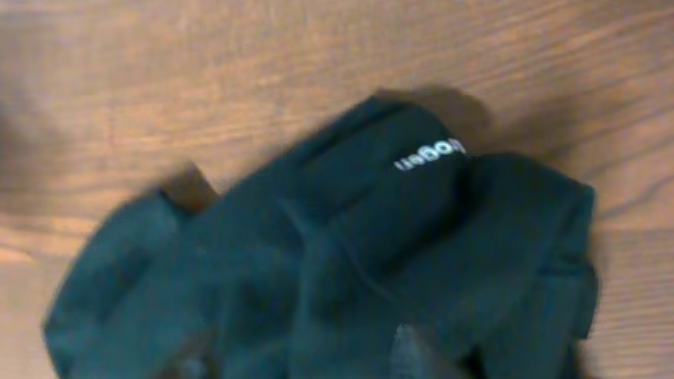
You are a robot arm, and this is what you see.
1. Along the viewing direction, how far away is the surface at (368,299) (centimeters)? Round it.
The surface at (368,299) sits about 27 cm away.
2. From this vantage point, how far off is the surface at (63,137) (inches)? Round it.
I'd say 16 in.
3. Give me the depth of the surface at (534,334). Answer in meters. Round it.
I'd estimate 0.27 m.
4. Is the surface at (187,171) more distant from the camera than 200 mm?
Yep
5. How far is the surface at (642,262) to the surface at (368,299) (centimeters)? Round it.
Somewhere around 15 cm.
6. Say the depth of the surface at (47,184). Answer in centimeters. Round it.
Estimated at 41 cm.
